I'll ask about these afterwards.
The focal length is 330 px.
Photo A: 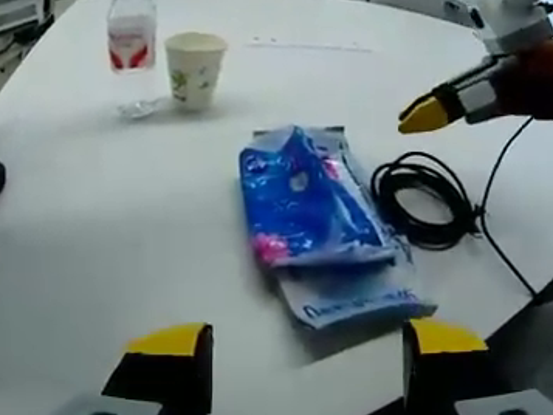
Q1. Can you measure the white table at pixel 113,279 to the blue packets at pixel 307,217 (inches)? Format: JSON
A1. {"result_in": 5.9}

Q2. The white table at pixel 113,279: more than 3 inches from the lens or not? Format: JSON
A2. {"result": true}

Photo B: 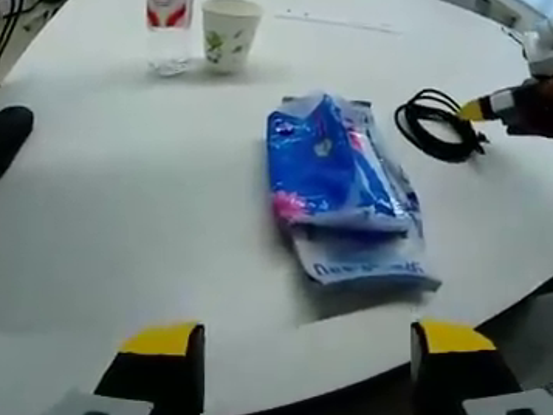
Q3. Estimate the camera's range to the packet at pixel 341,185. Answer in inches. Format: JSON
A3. {"result_in": 9.5}

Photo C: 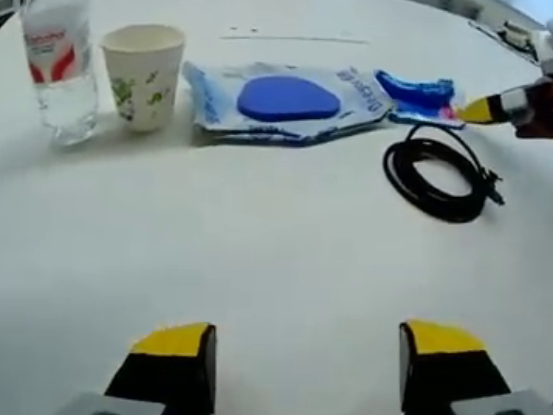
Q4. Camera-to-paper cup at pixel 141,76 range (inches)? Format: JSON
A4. {"result_in": 8.6}

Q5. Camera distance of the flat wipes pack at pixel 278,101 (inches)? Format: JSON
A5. {"result_in": 12.0}

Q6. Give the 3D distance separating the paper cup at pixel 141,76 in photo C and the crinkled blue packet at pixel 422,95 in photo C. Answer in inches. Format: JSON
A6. {"result_in": 12.7}

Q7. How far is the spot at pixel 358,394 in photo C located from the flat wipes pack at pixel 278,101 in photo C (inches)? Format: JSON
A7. {"result_in": 10.2}

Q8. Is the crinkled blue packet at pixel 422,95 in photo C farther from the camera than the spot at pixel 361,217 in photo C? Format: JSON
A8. {"result": true}

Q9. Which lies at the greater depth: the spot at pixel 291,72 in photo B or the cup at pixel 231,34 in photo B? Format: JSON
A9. {"result": "spot at pixel 291,72 in photo B"}

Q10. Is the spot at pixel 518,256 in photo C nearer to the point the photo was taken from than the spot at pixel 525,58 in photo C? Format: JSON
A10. {"result": true}

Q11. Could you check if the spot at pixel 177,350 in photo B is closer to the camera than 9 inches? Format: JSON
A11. {"result": true}

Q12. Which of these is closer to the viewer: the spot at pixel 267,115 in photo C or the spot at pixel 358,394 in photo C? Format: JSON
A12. {"result": "spot at pixel 358,394 in photo C"}

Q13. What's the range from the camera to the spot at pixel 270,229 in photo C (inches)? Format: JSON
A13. {"result_in": 8.6}

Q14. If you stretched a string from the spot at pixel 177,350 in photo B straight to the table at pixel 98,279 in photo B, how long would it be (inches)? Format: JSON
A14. {"result_in": 5.3}

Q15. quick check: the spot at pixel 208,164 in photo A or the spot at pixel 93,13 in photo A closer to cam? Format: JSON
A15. {"result": "spot at pixel 208,164 in photo A"}

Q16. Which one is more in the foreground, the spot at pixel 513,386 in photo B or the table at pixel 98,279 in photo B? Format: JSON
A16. {"result": "spot at pixel 513,386 in photo B"}

